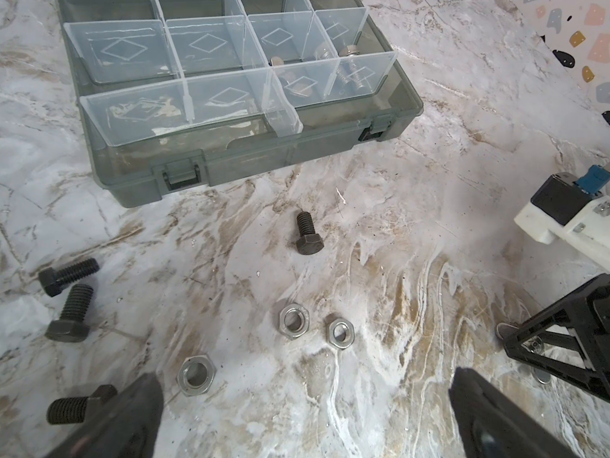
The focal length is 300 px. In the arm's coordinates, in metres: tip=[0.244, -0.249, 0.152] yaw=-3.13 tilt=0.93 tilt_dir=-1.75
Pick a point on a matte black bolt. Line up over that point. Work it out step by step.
Matte black bolt: pixel (55, 280)
Going straight down, the gripper lands at: (260, 374)
Error right in the image ≈ -0.143 m
Error up in the image ≈ 0.055 m
Image right, in the arm's axes = (cos(yaw), sin(yaw)) = (cos(-3.13), sin(-3.13)) = (-1.000, -0.012)
Image up, in the arm's axes = (-sin(yaw), cos(yaw)) = (0.012, -1.000)
Move = error right × image right + error up × image up = -0.143 × (-1.000, -0.012) + 0.055 × (0.012, -1.000) = (0.144, -0.053) m
Goal = tip + move = (0.244, -0.249) + (0.144, -0.053) = (0.388, -0.302) m
Distance to move = √(0.144² + (-0.053)²) = 0.153 m
Lined up before the move (within 0.02 m)? 0.153 ≥ 0.02, so no
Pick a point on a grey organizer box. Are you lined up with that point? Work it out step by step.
Grey organizer box: pixel (198, 111)
Going straight down, the gripper lands at: (260, 374)
Error right in the image ≈ -0.073 m
Error up in the image ≈ 0.201 m
Image right, in the arm's axes = (cos(yaw), sin(yaw)) = (cos(-3.13), sin(-3.13)) = (-1.000, -0.012)
Image up, in the arm's axes = (-sin(yaw), cos(yaw)) = (0.012, -1.000)
Move = error right × image right + error up × image up = -0.073 × (-1.000, -0.012) + 0.201 × (0.012, -1.000) = (0.075, -0.200) m
Goal = tip + move = (0.244, -0.249) + (0.075, -0.200) = (0.319, -0.449) m
Distance to move = √(0.075² + (-0.200)²) = 0.214 m
Lined up (within 0.02 m)? 0.214 ≥ 0.02, so no
